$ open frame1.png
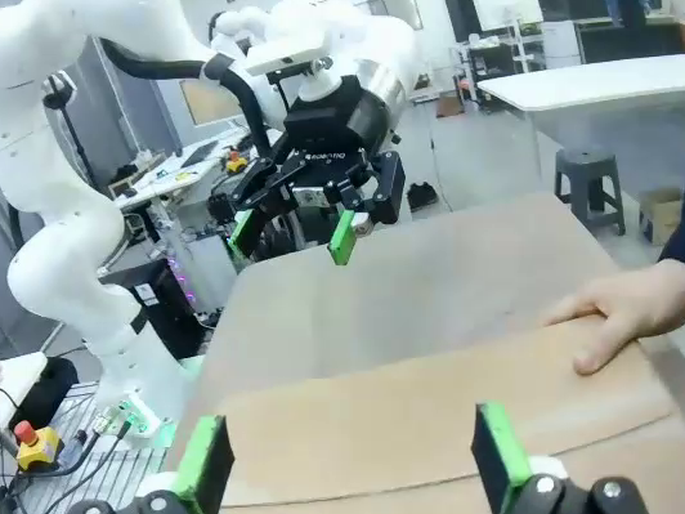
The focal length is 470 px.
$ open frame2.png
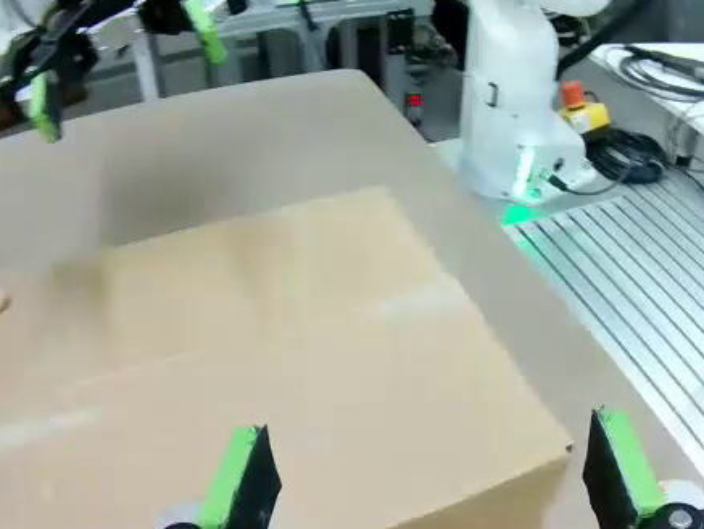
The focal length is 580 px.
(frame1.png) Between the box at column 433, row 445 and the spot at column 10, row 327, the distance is 3.77 metres.
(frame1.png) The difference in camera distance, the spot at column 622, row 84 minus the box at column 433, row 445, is 1.06 metres.
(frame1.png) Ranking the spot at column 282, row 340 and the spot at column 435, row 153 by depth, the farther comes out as the spot at column 435, row 153.
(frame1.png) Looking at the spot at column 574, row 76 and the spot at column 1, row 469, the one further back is the spot at column 574, row 76.
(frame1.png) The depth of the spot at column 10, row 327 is 2.95 metres.
